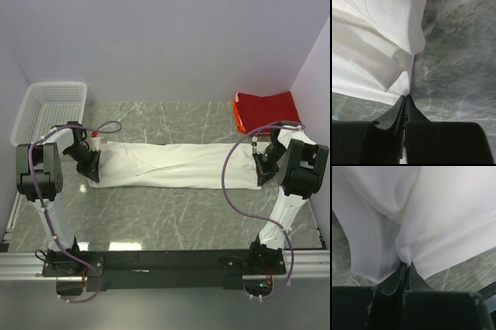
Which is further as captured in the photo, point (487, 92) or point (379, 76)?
point (487, 92)

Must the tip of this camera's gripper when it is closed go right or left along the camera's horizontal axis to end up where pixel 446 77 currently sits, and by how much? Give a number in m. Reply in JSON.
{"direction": "right", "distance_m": 0.035}

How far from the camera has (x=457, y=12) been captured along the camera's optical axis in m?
0.068

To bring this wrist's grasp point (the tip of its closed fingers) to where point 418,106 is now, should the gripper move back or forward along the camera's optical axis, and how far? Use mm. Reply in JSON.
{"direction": "forward", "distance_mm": 20}

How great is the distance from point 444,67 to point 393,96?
0.075 metres

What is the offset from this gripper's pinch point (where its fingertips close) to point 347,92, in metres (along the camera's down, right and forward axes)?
(-0.005, -0.072, 0.011)

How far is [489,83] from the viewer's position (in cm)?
10.7

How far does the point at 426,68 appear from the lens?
0.352 ft

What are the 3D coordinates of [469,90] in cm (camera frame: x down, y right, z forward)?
(0.8, 4.9, 12.0)

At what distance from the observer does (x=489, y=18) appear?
0.219 ft

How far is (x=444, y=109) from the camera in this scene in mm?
161

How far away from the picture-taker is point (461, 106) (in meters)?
0.147

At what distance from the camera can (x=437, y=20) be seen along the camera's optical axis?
7.3 cm

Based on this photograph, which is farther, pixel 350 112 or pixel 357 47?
pixel 350 112

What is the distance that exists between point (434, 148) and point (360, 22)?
77 millimetres

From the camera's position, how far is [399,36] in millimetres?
62

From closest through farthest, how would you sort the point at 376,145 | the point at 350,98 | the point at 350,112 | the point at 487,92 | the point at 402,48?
the point at 376,145
the point at 402,48
the point at 487,92
the point at 350,98
the point at 350,112

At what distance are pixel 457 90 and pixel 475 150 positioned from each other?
9.7 cm

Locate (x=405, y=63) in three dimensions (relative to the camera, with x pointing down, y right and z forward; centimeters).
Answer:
(-1.2, -0.6, 8.8)

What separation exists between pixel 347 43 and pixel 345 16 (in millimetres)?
16

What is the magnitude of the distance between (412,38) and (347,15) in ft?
0.142

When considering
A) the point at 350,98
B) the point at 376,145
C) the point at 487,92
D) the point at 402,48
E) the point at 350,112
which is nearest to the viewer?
the point at 376,145

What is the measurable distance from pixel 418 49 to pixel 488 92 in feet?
0.258

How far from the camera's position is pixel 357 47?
0.253 ft

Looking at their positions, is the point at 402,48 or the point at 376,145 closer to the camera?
the point at 376,145

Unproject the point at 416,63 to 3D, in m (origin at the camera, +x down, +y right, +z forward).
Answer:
(-0.014, 0.002, 0.105)

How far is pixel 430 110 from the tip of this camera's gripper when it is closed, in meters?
0.041
